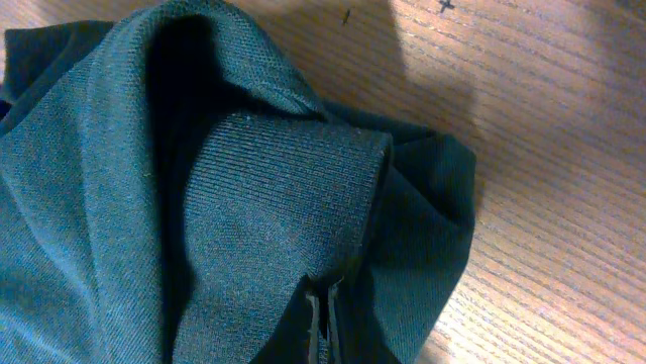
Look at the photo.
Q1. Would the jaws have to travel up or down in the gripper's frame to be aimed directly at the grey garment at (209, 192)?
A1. Up.

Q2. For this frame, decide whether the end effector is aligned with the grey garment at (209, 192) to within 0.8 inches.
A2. No.

